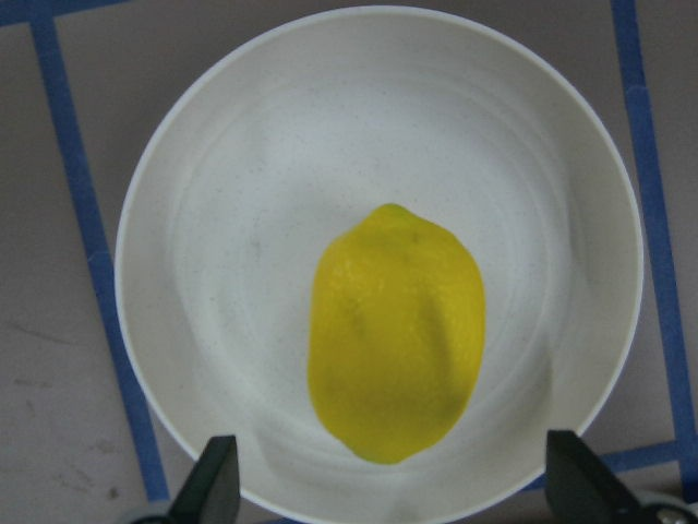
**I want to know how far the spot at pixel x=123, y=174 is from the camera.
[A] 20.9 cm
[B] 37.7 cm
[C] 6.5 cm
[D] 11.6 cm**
[A]

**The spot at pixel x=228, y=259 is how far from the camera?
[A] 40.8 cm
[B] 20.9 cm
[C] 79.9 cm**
[B]

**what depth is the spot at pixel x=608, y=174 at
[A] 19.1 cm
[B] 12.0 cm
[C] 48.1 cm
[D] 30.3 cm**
[A]

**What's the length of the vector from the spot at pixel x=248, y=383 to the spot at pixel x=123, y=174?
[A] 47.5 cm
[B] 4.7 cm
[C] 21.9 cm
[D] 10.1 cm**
[D]

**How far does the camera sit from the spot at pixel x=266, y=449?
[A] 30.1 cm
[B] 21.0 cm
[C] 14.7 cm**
[B]

